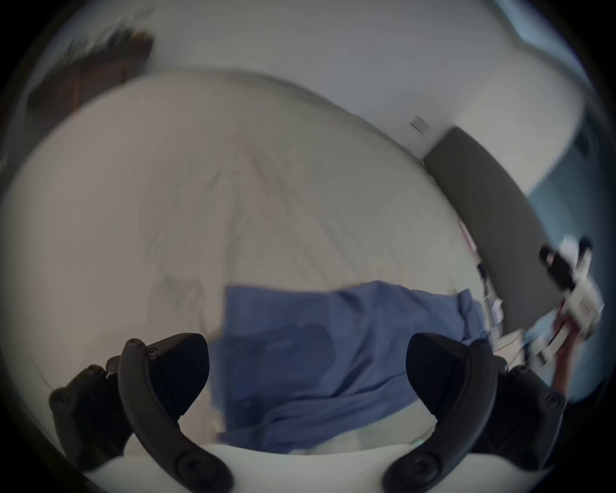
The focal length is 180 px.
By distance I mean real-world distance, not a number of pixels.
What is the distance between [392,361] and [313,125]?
1.982ft

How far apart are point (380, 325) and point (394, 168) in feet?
2.098

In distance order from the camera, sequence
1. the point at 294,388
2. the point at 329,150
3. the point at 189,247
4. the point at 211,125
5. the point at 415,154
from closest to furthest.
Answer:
1. the point at 294,388
2. the point at 189,247
3. the point at 211,125
4. the point at 329,150
5. the point at 415,154

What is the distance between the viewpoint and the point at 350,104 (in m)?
0.973

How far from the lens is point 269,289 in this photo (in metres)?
0.168

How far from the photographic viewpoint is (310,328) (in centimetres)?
16.3

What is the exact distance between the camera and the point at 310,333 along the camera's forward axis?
160 millimetres

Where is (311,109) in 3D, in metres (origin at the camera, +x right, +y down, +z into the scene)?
(0.011, -0.543, 0.589)

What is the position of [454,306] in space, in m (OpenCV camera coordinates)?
(0.339, 0.138, 0.319)

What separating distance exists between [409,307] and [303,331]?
181 millimetres

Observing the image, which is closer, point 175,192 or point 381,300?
point 175,192

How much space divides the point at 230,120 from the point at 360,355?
1.522 feet

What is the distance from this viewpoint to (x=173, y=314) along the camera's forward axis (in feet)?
0.376

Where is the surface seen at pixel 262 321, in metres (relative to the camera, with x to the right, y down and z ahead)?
(-0.040, 0.065, 0.148)

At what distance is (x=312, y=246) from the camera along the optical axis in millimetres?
221

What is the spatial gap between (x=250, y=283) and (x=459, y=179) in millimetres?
1518

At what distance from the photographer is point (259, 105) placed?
415 mm

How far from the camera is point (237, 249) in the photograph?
0.568ft

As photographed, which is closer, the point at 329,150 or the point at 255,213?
the point at 255,213

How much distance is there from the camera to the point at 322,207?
0.271 meters

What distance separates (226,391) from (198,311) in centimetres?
6.8

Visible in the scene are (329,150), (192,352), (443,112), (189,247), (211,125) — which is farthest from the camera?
(443,112)

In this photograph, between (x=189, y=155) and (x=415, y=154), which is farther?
(x=415, y=154)
